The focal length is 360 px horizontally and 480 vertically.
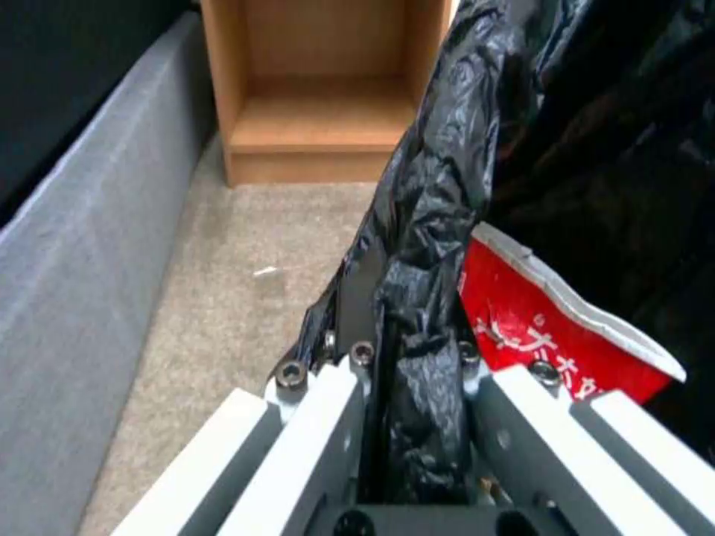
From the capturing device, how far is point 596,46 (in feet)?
0.53

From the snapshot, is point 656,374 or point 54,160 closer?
point 656,374

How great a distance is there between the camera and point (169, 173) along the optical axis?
563 millimetres

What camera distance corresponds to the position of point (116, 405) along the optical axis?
388mm

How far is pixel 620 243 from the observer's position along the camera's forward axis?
0.707 feet

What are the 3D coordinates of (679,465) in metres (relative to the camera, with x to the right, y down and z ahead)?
(0.056, 0.026, 0.062)

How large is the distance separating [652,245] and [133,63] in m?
0.64

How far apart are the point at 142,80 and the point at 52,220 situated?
273 mm

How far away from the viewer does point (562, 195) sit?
225 millimetres

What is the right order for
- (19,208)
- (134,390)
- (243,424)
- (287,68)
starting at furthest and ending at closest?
(287,68) → (134,390) → (19,208) → (243,424)

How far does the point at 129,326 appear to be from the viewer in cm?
42.0

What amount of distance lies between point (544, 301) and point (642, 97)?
0.10m

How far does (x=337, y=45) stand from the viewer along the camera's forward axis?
2.872 ft

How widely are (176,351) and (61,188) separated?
0.19m

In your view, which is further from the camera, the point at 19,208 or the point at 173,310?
the point at 173,310

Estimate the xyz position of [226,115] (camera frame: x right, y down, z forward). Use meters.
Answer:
(-0.227, -0.200, 0.641)

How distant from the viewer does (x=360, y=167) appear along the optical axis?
2.339 ft
